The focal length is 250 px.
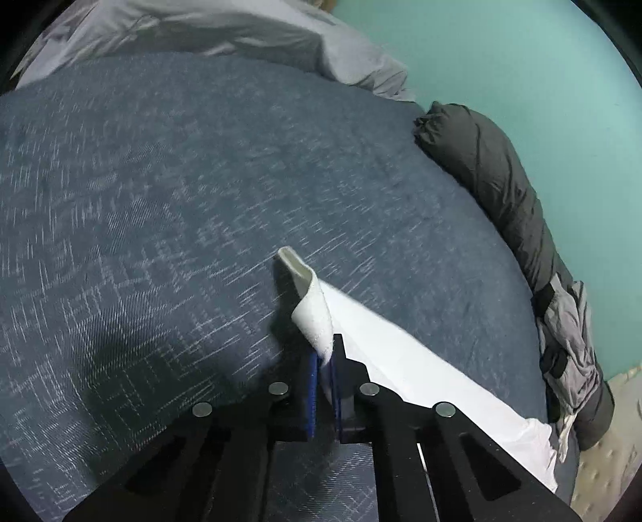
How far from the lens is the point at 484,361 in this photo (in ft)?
0.809

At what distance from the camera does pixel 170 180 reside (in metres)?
0.139

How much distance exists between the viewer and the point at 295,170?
21.6 centimetres

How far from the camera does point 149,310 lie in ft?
0.336

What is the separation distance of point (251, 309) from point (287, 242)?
0.191 feet

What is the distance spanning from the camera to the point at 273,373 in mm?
124

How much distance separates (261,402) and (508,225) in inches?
30.13

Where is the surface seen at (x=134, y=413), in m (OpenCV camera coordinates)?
(-0.086, 0.064, 0.076)

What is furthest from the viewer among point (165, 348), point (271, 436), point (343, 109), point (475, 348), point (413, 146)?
point (413, 146)

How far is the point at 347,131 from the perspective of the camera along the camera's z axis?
0.330m

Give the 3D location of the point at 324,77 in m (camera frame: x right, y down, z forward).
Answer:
(0.010, -0.471, 0.458)

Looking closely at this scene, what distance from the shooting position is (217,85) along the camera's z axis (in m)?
0.226

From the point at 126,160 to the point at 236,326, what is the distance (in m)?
0.145

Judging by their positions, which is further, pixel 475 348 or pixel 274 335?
pixel 475 348

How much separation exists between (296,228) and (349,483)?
181mm

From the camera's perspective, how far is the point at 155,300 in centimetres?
10.7

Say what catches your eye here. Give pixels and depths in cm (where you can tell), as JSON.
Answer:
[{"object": "T-shirt", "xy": [401, 361]}, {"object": "teal wall", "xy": [501, 60]}, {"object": "blue bed cover", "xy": [180, 200], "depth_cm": 13.8}, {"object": "pale grey sheet", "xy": [200, 28]}, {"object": "dark grey rolled quilt", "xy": [493, 180], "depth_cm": 51.4}]

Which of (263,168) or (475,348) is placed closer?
(263,168)
